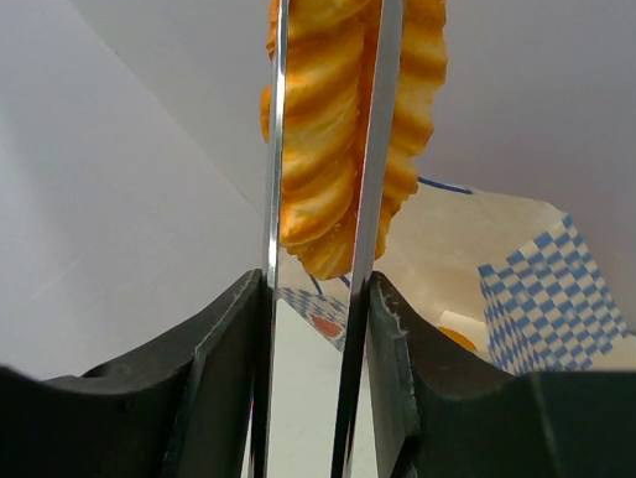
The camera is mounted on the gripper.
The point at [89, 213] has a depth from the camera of 79.1 cm.
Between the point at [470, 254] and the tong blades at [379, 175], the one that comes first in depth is the tong blades at [379, 175].
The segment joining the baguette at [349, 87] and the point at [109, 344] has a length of 81.7 cm.
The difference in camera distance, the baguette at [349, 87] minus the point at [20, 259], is -60.7 cm.
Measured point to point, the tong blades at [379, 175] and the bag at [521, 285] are 27.4 cm apart.
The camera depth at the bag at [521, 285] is 36.7 cm.
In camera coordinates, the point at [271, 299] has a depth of 13.7 cm.
